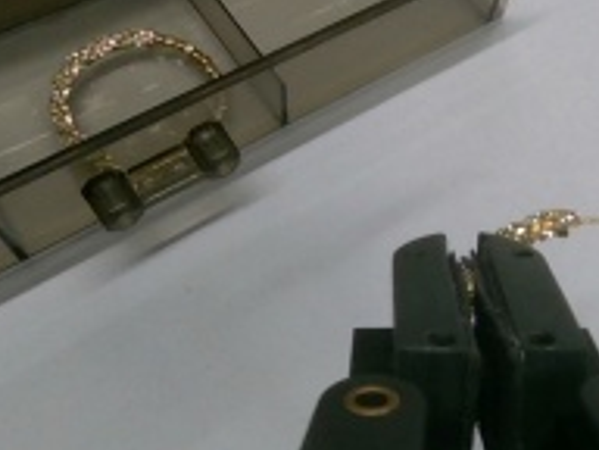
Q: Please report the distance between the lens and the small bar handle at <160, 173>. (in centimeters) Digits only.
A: 16.3
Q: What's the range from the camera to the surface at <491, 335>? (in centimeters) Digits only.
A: 8.2
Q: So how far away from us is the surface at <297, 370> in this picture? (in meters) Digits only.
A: 0.157
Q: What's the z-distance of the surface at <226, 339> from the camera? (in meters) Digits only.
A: 0.161
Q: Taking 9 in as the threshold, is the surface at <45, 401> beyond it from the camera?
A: no
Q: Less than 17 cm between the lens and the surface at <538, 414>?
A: yes
